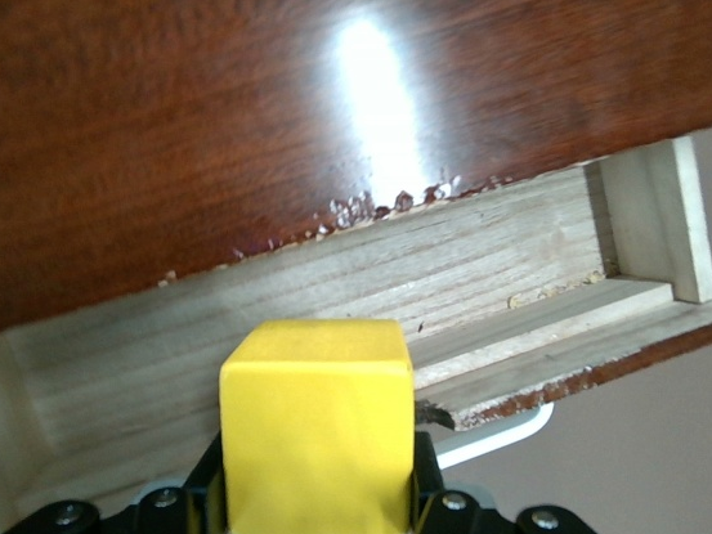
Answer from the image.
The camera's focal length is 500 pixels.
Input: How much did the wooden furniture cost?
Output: The photo can't tell that.
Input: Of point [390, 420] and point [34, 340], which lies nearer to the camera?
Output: point [390, 420]
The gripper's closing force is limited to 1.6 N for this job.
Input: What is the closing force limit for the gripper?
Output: The closing force limit is 1.6 N.
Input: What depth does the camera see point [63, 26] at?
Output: 14.2 centimetres
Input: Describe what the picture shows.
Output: A yellow block is held between black gripper fingers in front of an open wooden drawer with a shiny, chipped reddish-brown surface above it.
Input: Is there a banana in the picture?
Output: No, there is no banana in the picture.
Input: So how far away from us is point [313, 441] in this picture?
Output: 13.2 centimetres
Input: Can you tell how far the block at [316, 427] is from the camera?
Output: 13.2 centimetres
